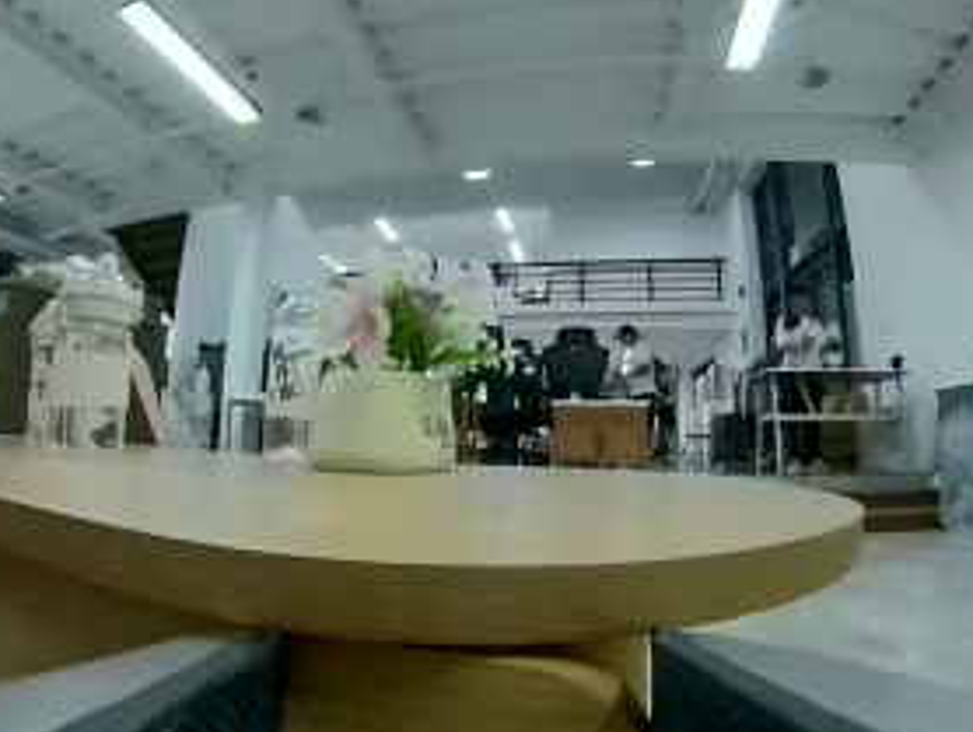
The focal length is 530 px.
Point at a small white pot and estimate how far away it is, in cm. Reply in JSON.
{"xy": [376, 422], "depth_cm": 38.4}
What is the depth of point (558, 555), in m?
0.10
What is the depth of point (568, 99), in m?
3.47
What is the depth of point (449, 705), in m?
0.09
